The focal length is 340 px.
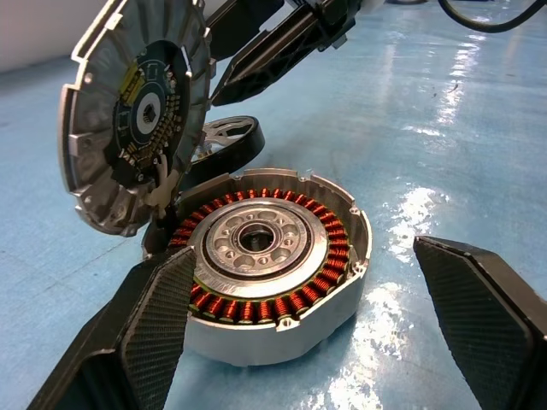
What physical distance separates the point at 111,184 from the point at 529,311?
0.11 m

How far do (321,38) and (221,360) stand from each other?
16.8 centimetres

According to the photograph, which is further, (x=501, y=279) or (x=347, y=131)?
(x=347, y=131)

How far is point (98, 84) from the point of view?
0.08 m

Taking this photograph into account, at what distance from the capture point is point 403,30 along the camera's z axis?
0.44m

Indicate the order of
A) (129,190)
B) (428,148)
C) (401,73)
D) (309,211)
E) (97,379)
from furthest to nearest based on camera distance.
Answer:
(401,73), (428,148), (309,211), (129,190), (97,379)

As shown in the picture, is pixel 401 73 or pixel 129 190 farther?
pixel 401 73

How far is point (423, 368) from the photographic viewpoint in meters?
0.12

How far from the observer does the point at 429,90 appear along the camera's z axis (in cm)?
31.5

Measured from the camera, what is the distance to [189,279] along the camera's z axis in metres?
0.10

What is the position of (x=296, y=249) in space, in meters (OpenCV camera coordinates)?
(0.009, 0.016, 0.135)

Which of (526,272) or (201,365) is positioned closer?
(201,365)

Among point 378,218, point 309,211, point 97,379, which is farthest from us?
point 378,218

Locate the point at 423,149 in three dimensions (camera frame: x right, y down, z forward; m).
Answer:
(0.110, -0.044, 0.244)

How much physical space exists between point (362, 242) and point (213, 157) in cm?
9.5

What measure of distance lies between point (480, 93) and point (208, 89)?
273 mm

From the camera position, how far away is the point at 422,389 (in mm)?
119

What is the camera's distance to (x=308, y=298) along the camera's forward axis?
119 mm

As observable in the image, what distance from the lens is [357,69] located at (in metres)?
0.36

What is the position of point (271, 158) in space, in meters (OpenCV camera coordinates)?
(-0.001, -0.036, 0.241)

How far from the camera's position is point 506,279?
69 mm

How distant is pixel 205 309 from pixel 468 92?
1.025 ft

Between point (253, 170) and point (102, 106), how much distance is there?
0.301ft
